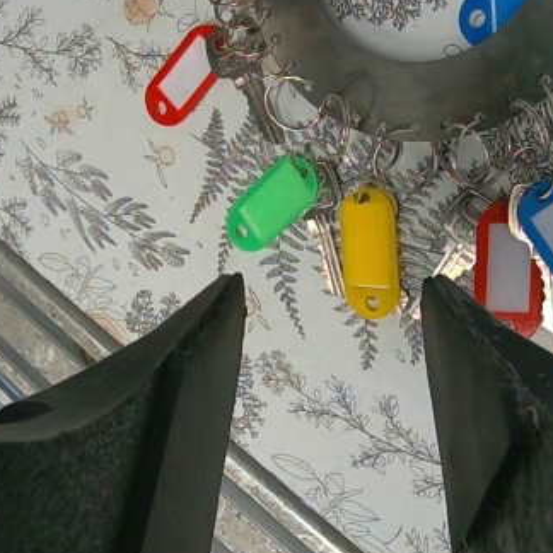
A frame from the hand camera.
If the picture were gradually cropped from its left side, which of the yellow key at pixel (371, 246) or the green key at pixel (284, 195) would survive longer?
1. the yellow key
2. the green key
1
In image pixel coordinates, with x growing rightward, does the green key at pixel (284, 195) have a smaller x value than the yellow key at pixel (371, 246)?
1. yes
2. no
1
